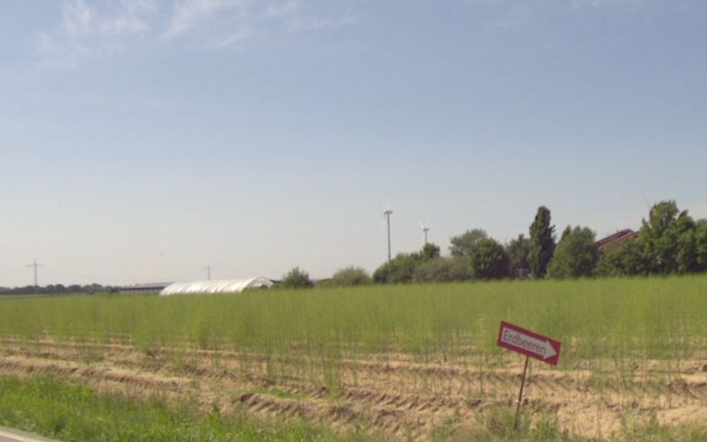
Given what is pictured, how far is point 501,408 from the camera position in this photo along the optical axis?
39.4ft

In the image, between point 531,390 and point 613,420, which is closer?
point 613,420

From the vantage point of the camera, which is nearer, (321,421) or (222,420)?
(321,421)

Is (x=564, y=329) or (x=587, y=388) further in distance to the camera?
(x=564, y=329)

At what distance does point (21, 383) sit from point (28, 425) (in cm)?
673

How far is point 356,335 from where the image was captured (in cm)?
1792

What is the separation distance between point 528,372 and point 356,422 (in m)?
4.14

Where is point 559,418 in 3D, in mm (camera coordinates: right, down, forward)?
(2739, 2522, 10914)

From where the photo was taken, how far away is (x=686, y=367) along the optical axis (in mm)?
13776

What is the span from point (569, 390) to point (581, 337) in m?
0.86

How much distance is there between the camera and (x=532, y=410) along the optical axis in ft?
37.9

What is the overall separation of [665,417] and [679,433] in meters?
1.02

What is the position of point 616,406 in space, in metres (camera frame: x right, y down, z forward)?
(3.90, 2.66, 12.15)

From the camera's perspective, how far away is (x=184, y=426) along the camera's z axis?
427 inches

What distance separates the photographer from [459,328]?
51.9 ft

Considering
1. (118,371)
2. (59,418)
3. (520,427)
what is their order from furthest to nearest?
(118,371) > (59,418) > (520,427)

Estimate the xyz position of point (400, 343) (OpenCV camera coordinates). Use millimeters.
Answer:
(1131, 2785, 19700)

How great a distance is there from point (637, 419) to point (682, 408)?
1.68m

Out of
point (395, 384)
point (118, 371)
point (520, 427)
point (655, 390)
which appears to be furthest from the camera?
point (118, 371)

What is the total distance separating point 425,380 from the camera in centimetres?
1578

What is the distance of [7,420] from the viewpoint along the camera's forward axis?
1128 centimetres

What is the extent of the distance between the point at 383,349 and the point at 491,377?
3.34 metres

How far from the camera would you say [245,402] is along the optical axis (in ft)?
44.5
